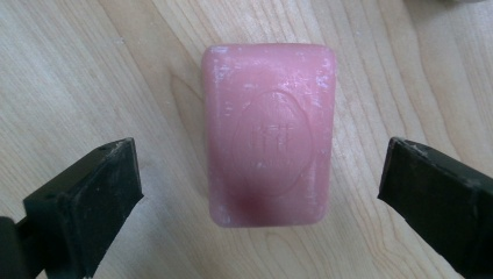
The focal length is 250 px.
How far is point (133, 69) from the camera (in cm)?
11.6
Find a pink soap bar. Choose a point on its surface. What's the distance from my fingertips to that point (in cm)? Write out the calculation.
Where the fingertips would meet: at (266, 154), depth ≈ 11.2 cm
Pink soap bar: at (268, 134), depth ≈ 9.7 cm
Ahead = object depth - fingertip depth = 9.7 - 11.2 = -1.5 cm
Right of the fingertips ≈ 0.0 cm
Down from the fingertips ≈ -0.8 cm
Distance = √(ahead² + right² + down²) = √((-1.5)² + 0.0² + (-0.8)²) = 1.7 cm
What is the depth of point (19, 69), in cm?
11.4
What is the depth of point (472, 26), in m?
0.120
